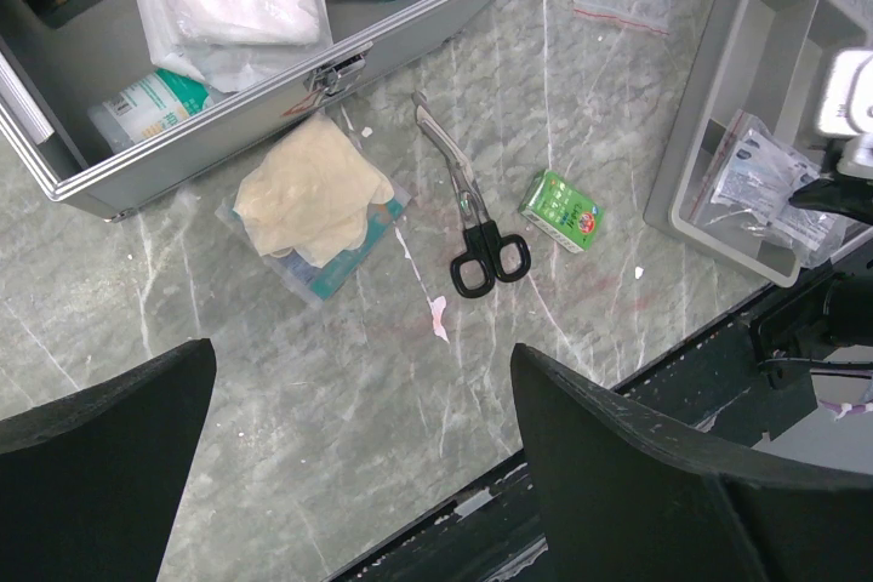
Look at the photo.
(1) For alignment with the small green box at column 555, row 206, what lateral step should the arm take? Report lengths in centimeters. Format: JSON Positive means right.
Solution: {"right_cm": 12.6}
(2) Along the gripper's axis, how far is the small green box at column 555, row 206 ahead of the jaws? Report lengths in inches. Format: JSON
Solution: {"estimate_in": 7.8}
